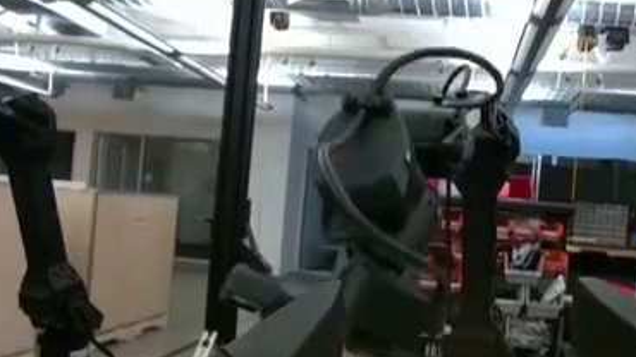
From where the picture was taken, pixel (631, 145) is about 4.27 meters away.
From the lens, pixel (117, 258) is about 3.75 meters away.
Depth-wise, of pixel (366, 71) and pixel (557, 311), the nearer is pixel (557, 311).
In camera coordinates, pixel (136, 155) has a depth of 5.30 meters.
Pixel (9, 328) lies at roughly 3.15 meters from the camera.
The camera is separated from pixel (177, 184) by 5.19 meters.
